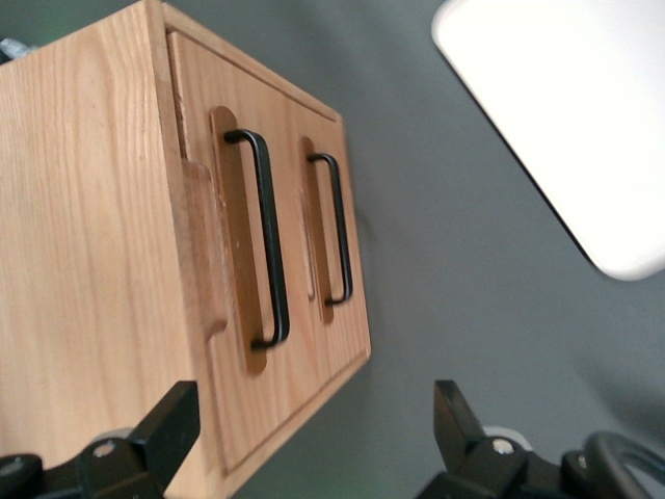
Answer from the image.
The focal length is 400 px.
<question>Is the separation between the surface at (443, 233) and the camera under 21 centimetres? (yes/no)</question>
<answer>no</answer>
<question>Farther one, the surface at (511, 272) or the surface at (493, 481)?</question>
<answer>the surface at (511, 272)</answer>
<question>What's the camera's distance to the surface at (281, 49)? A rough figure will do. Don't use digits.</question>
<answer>fifty-eight centimetres</answer>
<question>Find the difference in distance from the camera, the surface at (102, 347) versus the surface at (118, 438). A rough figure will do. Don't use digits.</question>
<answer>eighteen centimetres</answer>
